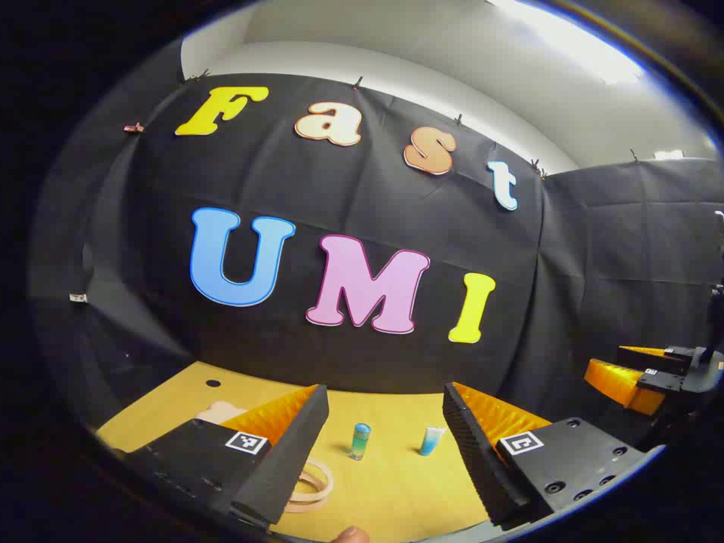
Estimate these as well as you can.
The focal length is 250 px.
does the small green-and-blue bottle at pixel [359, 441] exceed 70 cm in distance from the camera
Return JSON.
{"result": false}
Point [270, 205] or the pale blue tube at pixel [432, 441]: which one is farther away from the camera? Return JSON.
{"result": "point [270, 205]"}
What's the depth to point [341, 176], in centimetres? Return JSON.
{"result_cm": 73}
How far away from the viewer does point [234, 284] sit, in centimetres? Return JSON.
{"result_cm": 68}
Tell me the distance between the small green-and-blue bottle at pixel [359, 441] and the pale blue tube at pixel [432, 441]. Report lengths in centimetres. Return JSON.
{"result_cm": 18}
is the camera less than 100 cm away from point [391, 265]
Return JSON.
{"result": true}
